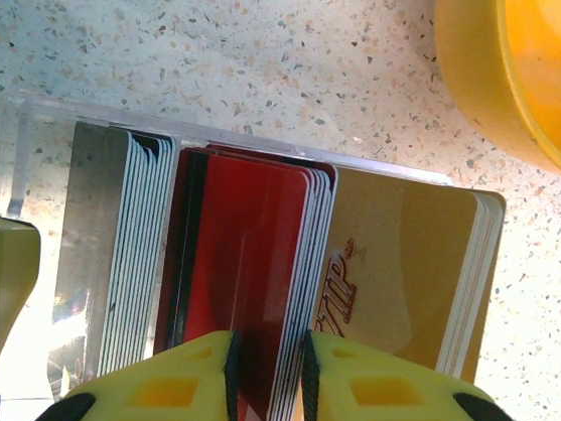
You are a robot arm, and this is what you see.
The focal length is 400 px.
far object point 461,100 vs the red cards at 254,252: Point 461,100
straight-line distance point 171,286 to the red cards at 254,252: 0.030 metres
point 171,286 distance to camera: 0.104 metres
